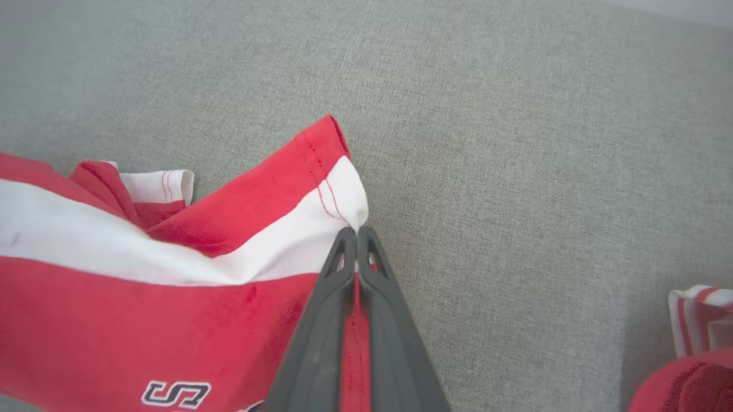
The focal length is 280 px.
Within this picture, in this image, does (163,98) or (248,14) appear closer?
(163,98)

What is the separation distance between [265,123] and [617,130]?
215 mm

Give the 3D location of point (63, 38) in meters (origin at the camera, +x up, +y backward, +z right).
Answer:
(0.144, -0.222, -0.257)

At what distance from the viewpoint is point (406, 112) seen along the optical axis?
173mm

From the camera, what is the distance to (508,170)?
0.158 metres

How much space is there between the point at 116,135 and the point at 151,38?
0.280 ft

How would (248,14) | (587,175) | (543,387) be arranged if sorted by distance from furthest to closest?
1. (248,14)
2. (587,175)
3. (543,387)

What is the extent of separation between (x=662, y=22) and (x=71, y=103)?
0.444 m

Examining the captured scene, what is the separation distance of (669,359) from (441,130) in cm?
16.4

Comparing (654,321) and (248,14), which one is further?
(248,14)

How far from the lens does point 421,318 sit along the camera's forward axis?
142mm

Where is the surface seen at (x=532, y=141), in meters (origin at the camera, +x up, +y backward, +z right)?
(0.038, -0.163, 0.098)

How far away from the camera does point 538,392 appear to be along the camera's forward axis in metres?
0.131

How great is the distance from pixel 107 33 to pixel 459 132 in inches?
11.31

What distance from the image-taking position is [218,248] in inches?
5.56

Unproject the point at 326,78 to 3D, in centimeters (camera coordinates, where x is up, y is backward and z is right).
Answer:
(8.4, -18.4, -2.6)

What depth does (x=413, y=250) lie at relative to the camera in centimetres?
15.0

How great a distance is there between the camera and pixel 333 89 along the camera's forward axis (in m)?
0.181

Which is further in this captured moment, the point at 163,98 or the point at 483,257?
the point at 163,98

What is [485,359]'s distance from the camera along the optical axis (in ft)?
0.445

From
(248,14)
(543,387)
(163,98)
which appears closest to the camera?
(543,387)

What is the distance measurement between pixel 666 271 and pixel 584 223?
4.8cm

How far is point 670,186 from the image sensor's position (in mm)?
152
